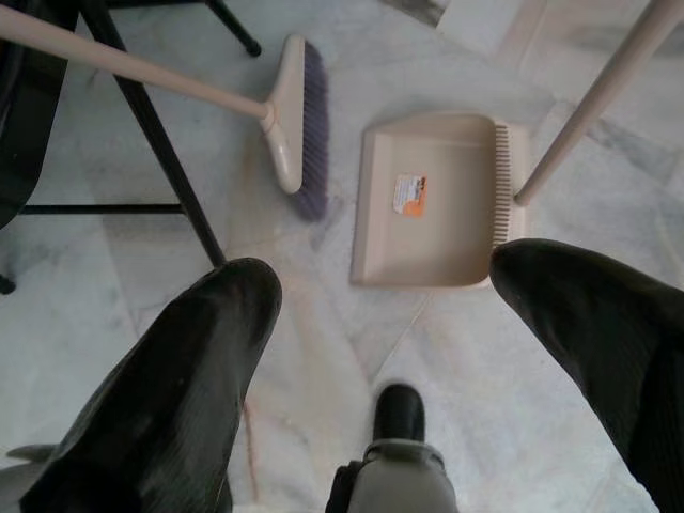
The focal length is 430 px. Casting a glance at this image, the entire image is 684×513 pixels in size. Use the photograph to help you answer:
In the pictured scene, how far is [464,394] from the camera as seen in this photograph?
2.045ft

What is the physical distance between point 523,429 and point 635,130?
1.553ft

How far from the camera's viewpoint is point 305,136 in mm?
705

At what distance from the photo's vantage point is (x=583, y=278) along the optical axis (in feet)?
0.254

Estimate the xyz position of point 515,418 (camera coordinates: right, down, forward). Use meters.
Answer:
(0.245, 0.234, 0.610)

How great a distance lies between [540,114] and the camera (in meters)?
0.669

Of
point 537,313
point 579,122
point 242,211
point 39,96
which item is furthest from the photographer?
point 242,211

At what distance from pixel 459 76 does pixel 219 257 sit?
18.57 inches

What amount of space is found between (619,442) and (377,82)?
71.1 cm

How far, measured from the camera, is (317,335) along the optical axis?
2.180 ft

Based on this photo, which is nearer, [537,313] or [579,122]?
[537,313]

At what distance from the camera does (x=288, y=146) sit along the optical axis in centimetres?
60.8

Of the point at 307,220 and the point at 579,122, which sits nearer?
the point at 579,122

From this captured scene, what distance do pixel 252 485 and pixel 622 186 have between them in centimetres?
71.1

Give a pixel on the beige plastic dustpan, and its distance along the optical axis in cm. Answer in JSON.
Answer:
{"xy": [428, 199], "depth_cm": 65.9}

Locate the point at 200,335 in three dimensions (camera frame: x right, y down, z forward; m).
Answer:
(-0.022, 0.013, 0.067)

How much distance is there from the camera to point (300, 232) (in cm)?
69.0

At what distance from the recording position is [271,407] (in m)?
0.659
